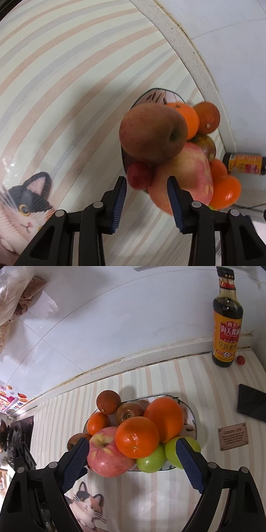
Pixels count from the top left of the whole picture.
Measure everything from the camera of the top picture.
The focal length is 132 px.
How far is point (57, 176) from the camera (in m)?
0.12
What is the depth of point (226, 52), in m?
0.18
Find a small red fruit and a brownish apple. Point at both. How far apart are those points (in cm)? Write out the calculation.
Small red fruit: pixel (139, 175), depth ≈ 13.5 cm
Brownish apple: pixel (151, 131), depth ≈ 10.2 cm
Gap across the image ≈ 4.4 cm
Depth gap = 13.5 - 10.2 = 3.3 cm
Total distance = √(gap across the image² + depth gap²) = √(4.4² + 3.3²) = 5.5 cm
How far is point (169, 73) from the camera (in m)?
0.23
